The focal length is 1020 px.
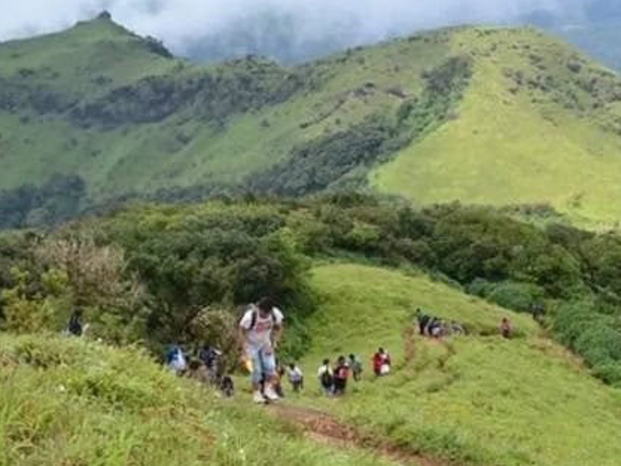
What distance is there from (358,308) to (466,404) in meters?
17.5

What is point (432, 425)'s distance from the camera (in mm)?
19959

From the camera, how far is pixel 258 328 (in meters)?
22.1

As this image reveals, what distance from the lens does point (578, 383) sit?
4280 cm

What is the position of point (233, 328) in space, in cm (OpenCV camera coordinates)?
(-308, 379, 4050)

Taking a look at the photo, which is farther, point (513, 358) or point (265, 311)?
point (513, 358)

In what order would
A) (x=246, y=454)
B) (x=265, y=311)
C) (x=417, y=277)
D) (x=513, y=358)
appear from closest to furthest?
(x=246, y=454) → (x=265, y=311) → (x=513, y=358) → (x=417, y=277)

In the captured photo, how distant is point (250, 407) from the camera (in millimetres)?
15938

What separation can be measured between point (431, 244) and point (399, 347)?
28565 millimetres

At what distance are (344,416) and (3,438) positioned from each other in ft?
46.4

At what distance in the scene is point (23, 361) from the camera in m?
12.1

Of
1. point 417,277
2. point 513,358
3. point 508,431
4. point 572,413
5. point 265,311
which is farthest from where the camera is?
point 417,277

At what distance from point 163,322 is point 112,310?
5.37 metres

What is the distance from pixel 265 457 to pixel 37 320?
807 inches

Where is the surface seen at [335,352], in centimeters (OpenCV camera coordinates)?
(115, 542, 4635)

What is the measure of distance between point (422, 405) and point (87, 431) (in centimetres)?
2450

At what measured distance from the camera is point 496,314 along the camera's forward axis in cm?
5492

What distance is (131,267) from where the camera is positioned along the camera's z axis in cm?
4711

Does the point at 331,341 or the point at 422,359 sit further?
the point at 331,341

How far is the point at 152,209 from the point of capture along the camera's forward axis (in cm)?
7623

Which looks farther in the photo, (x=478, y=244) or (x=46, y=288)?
(x=478, y=244)

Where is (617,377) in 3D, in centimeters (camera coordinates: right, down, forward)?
(1377, 649, 4581)

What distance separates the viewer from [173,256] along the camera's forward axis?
161ft
